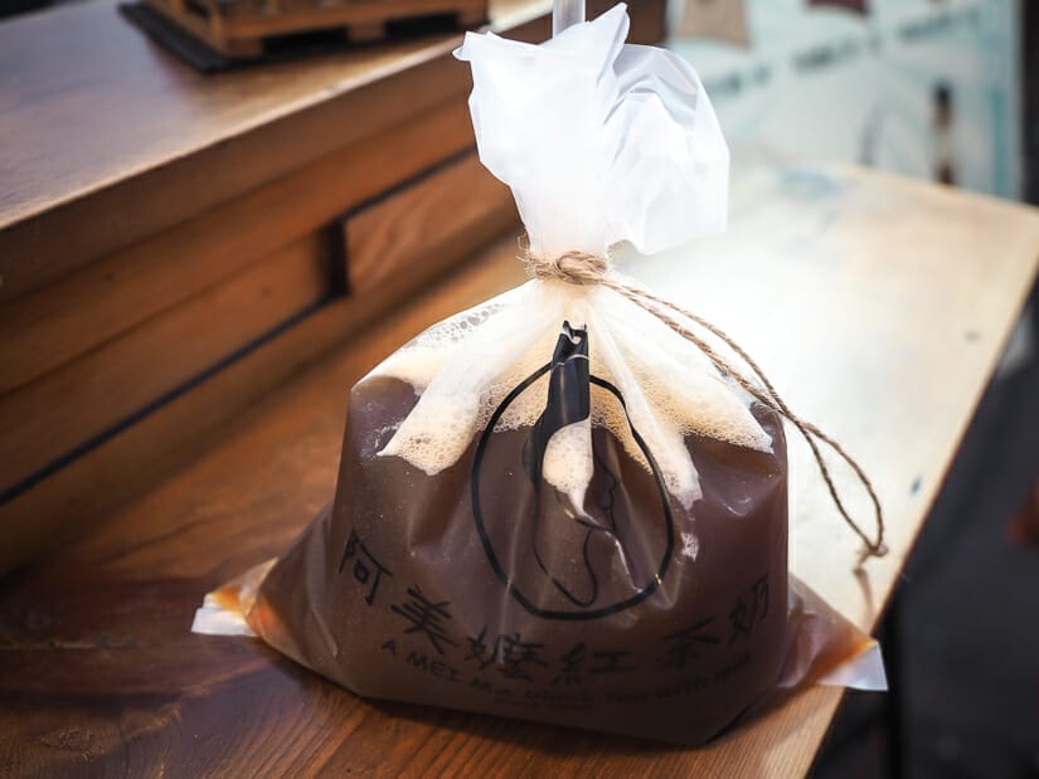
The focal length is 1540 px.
<question>Roughly how long would you say the plastic bag located at (563, 453) is? Give it in cm. Format: JSON</question>
<answer>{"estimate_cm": 22.5}</answer>
